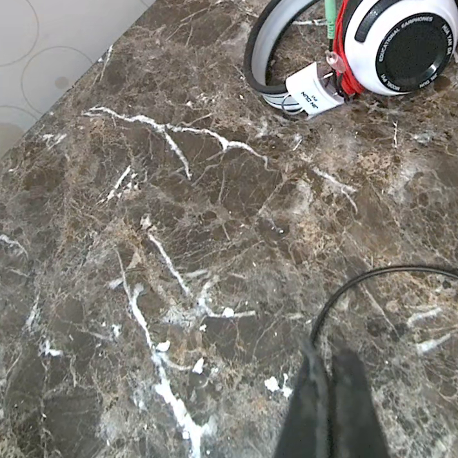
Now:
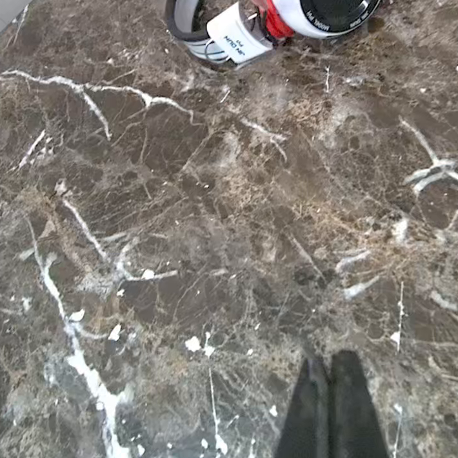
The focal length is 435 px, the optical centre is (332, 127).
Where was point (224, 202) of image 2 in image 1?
[298, 249]
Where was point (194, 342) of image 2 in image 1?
[272, 382]
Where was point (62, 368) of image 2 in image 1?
[150, 395]
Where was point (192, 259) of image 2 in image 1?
[269, 301]
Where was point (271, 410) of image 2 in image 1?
hidden
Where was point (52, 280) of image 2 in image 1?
[139, 310]
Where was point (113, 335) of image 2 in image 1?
[196, 367]
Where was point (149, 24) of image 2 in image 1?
[225, 70]
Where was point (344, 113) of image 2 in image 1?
[412, 169]
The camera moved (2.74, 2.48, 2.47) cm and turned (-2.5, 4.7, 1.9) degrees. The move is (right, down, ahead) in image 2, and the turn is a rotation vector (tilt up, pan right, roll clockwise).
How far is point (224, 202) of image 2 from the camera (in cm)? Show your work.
Match in image 1: (298, 249)
Lens distortion: small, but non-square pixels can throw off triangulation
Depth ≈ 32.0 cm
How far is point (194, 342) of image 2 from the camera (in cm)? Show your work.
Match in image 1: (272, 382)
Lens distortion: small, but non-square pixels can throw off triangulation
Depth ≈ 27.5 cm
